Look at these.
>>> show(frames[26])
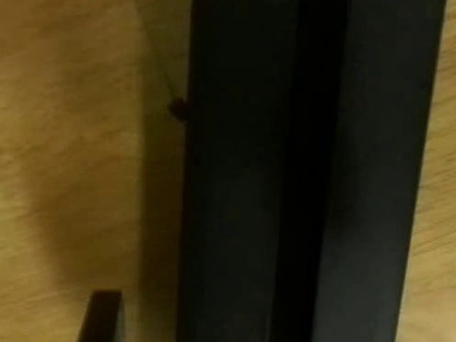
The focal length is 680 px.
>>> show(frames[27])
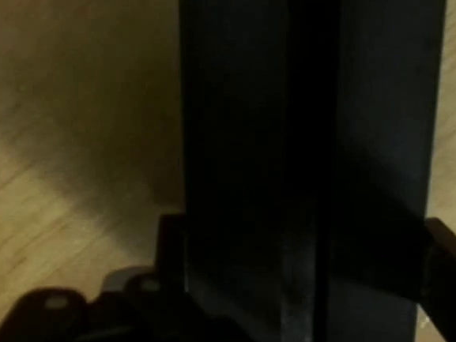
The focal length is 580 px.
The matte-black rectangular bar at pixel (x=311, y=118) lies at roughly 16.1 cm from the camera.
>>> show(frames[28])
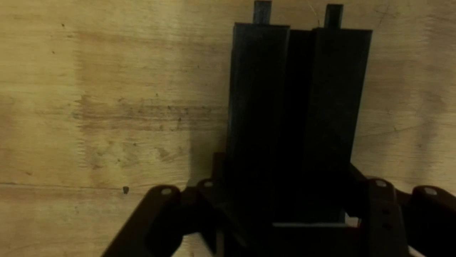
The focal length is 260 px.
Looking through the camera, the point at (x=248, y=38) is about 11.5 cm away.
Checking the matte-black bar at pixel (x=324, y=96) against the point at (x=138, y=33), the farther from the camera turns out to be the point at (x=138, y=33).
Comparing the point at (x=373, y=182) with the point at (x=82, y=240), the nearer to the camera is the point at (x=373, y=182).
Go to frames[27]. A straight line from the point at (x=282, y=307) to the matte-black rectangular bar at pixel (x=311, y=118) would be 5.2 cm long.
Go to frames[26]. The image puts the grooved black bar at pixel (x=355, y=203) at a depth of 18.4 cm.
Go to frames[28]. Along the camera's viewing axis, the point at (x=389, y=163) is 20.1 cm out.
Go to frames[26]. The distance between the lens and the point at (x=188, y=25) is 18.6 cm.
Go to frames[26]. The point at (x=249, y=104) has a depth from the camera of 17.5 cm.
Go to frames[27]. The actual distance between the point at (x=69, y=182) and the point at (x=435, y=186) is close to 12.3 cm.
